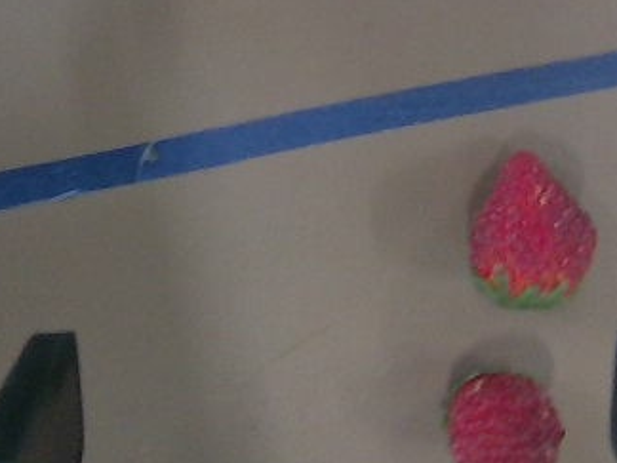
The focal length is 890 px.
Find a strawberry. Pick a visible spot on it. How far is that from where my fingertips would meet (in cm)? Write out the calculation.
Where the fingertips would meet: pixel (342, 358), depth ≈ 15.9 cm
Strawberry: pixel (534, 239), depth ≈ 21.8 cm
Forward = object depth − fingertip depth = 21.8 − 15.9 = 5.9 cm
Right of the fingertips ≈ 5.1 cm
Down from the fingertips ≈ -1.5 cm
Straight-line distance = √(forward² + right² + down²) = √(5.9² + 5.1² + (-1.5)²) = 7.9 cm
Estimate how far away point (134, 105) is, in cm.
21.4
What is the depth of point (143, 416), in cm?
24.0
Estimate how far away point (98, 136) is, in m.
0.214
